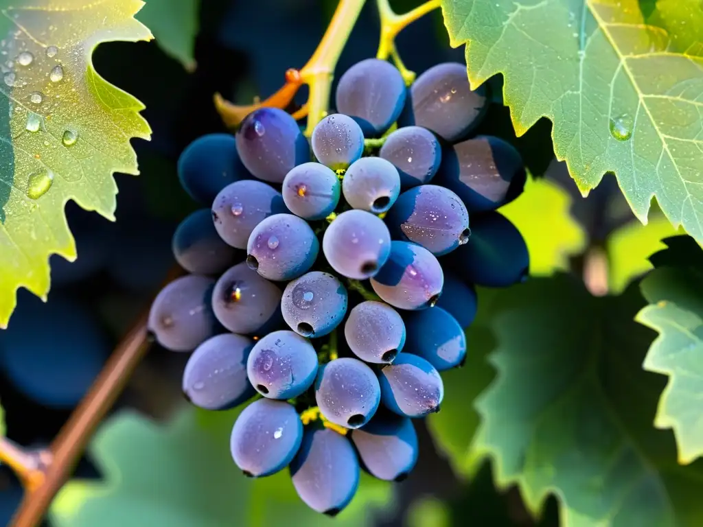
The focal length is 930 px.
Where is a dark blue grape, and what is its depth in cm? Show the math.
Location: (483, 173)
Edge pixels: (440, 167), (525, 179)
Size in the image = √((525 - 440)² + (179 - 167)²) = 86 px
Real size ≈ 2.0 cm
Distance from the camera = focal length × real size / size in the image = 930 × 2.0 / 86 = 21.6 cm
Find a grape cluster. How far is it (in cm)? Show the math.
Location: (339, 273)
Edge pixels: (251, 473), (437, 66)
Size in the image = √((437 - 251)² + (473 - 66)²) = 447 px
Real size ≈ 10.1 cm
Distance from the camera = focal length × real size / size in the image = 930 × 10.1 / 447 = 21.0 cm
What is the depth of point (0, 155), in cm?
20.8
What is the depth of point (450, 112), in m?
0.220
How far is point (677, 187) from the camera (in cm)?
21.7
